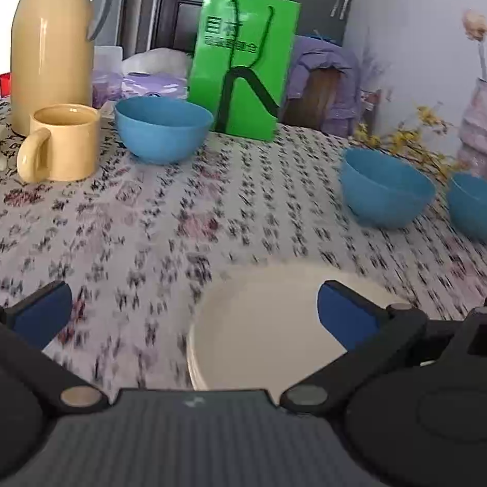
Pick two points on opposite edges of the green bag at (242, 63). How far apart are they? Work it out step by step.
Real size ≈ 17.3 cm
Endpoints: (194, 55), (287, 72)
Apparent size = √((287 − 194)² + (72 − 55)²) = 95 px
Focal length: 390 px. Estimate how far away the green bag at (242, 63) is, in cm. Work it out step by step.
Depth = focal length × real size ÷ apparent size = 390 × 17.3 ÷ 95 = 71.0 cm
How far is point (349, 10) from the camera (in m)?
2.780
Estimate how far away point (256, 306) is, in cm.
31.2
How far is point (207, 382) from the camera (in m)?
0.232
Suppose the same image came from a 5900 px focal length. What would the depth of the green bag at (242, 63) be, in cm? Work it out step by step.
Depth = focal length × real size ÷ apparent size = 5900 × 17.3 ÷ 95 = 1074.4 cm
